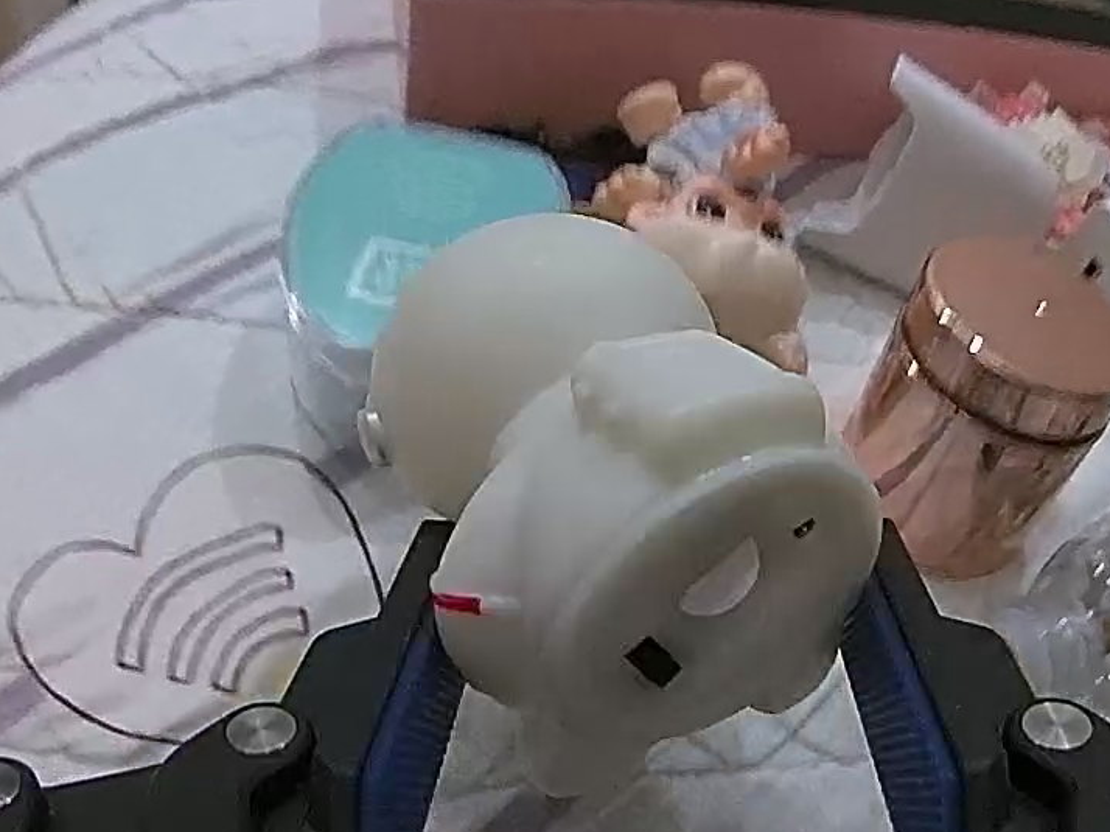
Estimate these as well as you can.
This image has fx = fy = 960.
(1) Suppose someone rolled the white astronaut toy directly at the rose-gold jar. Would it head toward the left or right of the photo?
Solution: right
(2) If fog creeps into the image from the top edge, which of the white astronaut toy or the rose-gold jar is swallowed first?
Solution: the rose-gold jar
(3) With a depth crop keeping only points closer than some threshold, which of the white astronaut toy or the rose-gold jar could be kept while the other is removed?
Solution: the white astronaut toy
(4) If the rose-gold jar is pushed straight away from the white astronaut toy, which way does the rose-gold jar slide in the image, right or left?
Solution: right
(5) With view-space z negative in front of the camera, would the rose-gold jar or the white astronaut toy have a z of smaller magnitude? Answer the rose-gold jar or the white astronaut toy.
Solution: the white astronaut toy
